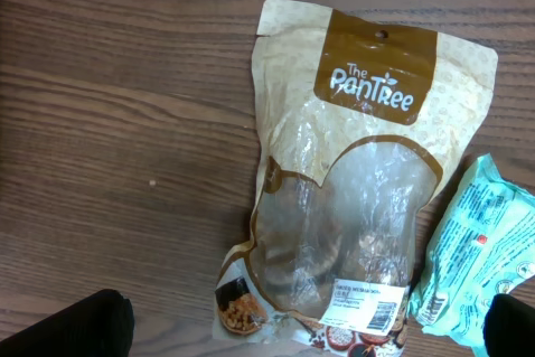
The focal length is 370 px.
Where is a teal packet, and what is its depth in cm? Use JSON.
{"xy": [501, 232], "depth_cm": 22.6}
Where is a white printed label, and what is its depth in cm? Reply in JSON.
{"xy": [363, 309], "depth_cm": 23.0}
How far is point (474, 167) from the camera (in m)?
0.232
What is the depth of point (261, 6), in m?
0.234
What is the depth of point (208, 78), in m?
0.241
